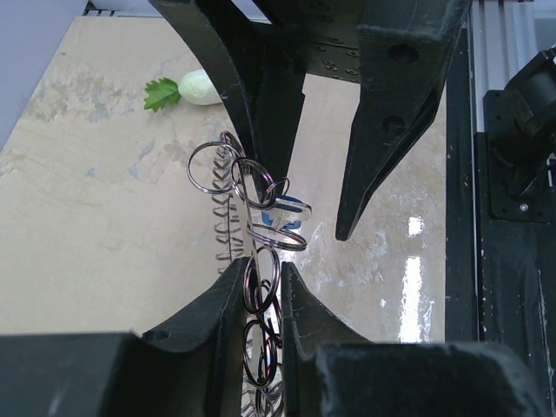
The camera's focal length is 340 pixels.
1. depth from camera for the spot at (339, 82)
It's roughly 53.4 centimeters from the lens.
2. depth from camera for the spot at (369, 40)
It's roughly 8.5 centimeters from the lens.
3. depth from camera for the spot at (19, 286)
It's roughly 46.1 centimeters from the lens.
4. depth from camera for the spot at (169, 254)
It's roughly 45.6 centimeters from the lens.
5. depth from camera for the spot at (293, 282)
It's roughly 11.3 centimeters from the lens.
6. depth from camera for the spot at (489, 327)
It's roughly 37.9 centimeters from the lens.
